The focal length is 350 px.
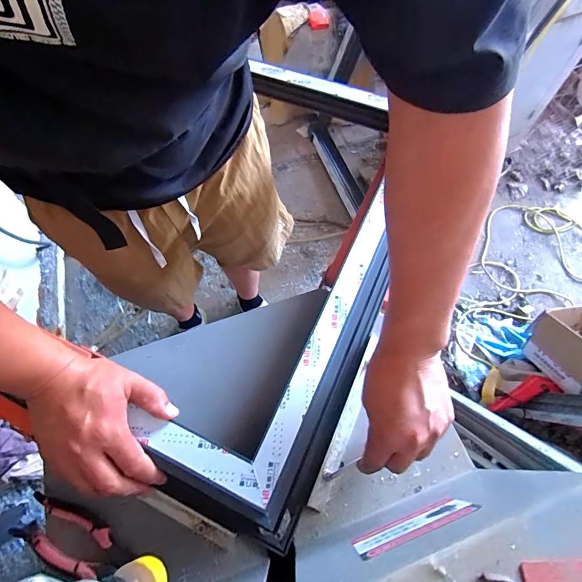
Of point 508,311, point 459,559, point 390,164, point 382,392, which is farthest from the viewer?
point 508,311

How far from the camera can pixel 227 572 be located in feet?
1.263

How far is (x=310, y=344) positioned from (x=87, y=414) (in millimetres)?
251

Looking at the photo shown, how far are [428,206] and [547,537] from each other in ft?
0.811

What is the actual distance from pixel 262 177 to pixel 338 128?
133.1cm

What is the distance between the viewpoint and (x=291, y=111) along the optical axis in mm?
1773

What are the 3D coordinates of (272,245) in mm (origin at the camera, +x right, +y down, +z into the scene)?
(-45, -111, 854)

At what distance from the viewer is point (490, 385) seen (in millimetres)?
1216

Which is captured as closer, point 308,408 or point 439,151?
point 439,151

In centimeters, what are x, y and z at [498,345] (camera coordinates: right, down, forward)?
(76.0, 20.1, 128.6)

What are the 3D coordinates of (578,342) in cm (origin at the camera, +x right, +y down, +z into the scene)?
(87.6, 15.6, 106.8)

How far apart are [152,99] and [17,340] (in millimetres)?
248

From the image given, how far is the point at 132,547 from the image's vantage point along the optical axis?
1.297ft

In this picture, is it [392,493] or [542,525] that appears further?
[392,493]

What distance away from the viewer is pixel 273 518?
0.362m

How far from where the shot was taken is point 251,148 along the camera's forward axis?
587 mm

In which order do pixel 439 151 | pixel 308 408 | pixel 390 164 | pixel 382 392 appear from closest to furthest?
pixel 439 151 → pixel 390 164 → pixel 382 392 → pixel 308 408

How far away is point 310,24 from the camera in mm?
1486

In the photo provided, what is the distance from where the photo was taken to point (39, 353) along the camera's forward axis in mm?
344

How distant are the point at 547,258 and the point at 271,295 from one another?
46.22 inches

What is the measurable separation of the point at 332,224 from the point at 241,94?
3.466ft

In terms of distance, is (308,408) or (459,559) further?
(308,408)

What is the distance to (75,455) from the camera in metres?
0.348
